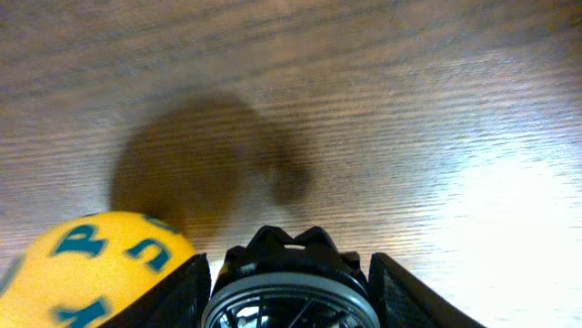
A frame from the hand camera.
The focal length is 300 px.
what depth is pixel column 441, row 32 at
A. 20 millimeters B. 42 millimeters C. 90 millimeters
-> C
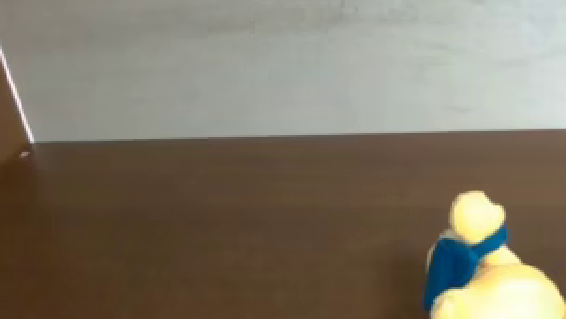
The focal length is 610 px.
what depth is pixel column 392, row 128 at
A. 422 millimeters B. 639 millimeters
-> B
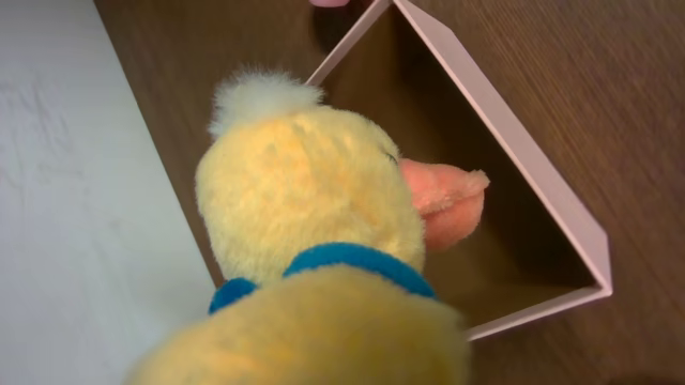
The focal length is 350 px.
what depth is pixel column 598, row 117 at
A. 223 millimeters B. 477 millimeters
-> A
